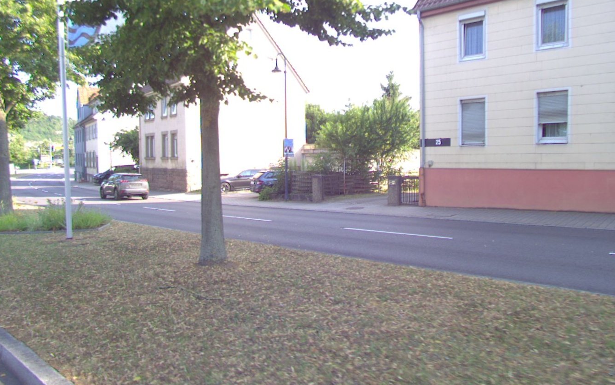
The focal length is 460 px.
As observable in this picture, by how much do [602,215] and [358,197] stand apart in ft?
37.7

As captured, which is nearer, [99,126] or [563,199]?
[563,199]

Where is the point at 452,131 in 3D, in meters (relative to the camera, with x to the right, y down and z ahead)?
(5.16, -2.09, 15.96)

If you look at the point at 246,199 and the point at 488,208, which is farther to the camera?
the point at 246,199

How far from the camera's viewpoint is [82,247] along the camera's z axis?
8763mm

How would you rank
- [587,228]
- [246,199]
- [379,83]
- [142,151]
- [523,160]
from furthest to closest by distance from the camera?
[379,83]
[142,151]
[246,199]
[523,160]
[587,228]

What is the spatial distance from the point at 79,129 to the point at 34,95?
47717 millimetres

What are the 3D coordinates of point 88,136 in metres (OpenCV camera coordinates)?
(-25.05, -6.30, 53.71)

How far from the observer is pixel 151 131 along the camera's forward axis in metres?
34.9

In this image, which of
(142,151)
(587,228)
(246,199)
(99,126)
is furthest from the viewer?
(99,126)

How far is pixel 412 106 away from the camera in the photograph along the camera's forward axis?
998 inches

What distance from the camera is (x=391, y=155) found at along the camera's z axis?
2514cm

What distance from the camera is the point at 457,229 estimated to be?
38.0ft

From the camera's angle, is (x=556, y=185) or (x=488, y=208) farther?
(x=488, y=208)

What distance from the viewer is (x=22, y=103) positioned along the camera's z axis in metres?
14.5

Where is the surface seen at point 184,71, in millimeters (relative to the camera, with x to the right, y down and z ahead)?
(-1315, -1262, 4932)

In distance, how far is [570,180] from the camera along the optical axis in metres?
13.5

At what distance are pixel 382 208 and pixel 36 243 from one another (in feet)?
37.4

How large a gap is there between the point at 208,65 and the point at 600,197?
42.0 feet

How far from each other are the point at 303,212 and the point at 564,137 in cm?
936

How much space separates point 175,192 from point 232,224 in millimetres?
18991

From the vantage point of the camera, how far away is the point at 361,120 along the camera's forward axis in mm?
23869

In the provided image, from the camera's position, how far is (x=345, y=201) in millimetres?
20408
